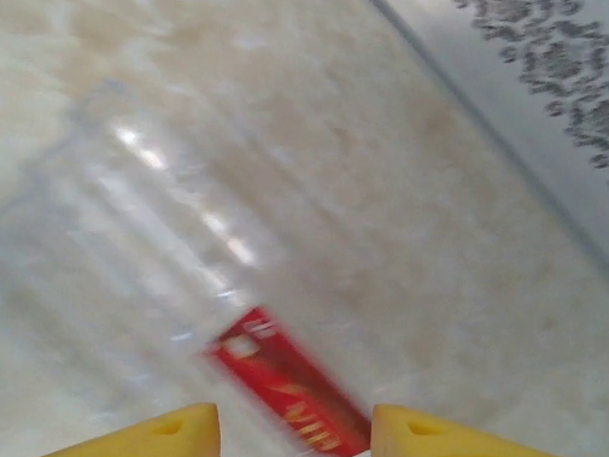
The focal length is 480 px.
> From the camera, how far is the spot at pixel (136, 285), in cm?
Around 27.2 centimetres.
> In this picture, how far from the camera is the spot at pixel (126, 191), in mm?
Somewhere near 286 millimetres.
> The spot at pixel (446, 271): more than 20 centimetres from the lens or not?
Yep.
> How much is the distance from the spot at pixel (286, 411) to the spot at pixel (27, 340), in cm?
Just about 14.2 centimetres.
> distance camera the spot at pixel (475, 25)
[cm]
Roughly 39.9 centimetres from the viewpoint.
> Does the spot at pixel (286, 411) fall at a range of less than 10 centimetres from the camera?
Nope.
